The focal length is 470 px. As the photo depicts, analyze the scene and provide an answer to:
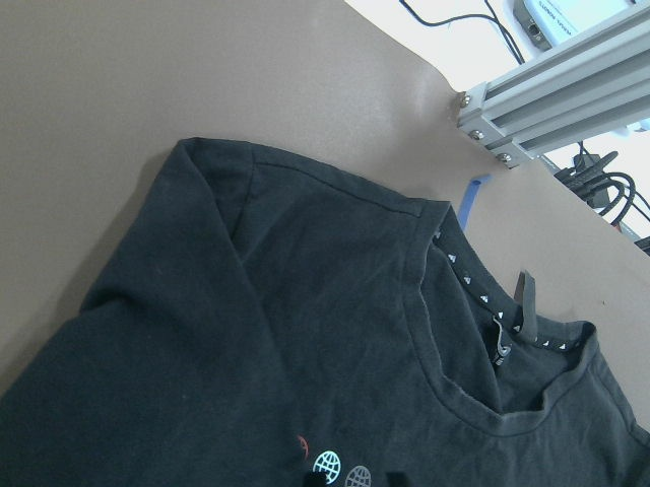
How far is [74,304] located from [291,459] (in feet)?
0.430

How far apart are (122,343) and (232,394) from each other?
0.057 metres

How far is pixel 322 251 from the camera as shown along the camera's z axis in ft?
0.911

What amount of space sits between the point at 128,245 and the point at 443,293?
0.201m

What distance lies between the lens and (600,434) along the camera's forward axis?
384 mm

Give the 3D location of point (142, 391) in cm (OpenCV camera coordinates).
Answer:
(-8.1, 6.4, 21.0)

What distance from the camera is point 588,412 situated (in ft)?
1.248

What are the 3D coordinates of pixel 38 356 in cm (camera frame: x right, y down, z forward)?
(-11.6, 4.5, 19.0)

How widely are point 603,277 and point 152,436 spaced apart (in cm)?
40.1

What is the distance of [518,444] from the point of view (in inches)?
13.05

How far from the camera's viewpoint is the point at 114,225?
0.222 meters

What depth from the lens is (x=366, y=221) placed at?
29.4 centimetres

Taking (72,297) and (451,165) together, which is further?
(451,165)

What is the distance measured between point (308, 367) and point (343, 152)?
13.3cm

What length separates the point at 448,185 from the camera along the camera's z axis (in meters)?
0.341

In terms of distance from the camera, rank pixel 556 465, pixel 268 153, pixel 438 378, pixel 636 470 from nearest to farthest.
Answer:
pixel 268 153 → pixel 438 378 → pixel 556 465 → pixel 636 470

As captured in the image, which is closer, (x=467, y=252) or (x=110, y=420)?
(x=110, y=420)

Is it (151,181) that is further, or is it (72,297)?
(151,181)

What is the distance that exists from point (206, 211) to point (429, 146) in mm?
174

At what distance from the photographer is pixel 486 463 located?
0.315 meters

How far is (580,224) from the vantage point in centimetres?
42.0

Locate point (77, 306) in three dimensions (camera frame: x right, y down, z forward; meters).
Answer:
(-0.110, 0.027, 0.210)

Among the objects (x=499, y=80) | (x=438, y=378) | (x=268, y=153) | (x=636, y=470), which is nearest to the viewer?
(x=268, y=153)
